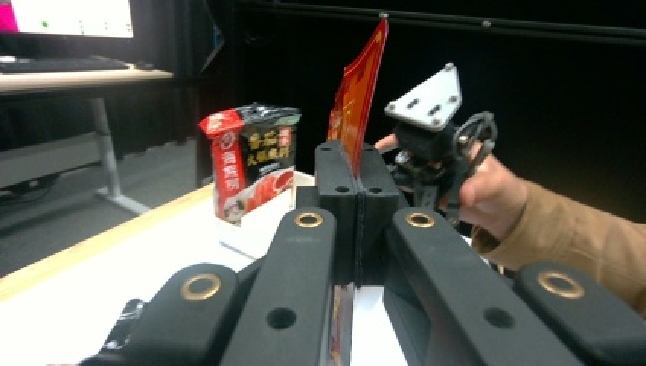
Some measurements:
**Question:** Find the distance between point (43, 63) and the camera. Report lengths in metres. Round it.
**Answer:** 1.27 m

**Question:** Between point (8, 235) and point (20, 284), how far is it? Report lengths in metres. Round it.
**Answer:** 1.51 m

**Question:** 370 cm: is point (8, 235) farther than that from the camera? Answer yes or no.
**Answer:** No

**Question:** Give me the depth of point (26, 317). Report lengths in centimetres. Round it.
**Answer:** 36 cm

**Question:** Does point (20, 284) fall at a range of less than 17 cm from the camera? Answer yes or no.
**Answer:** No

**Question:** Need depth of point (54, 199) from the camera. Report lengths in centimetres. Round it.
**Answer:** 180 cm

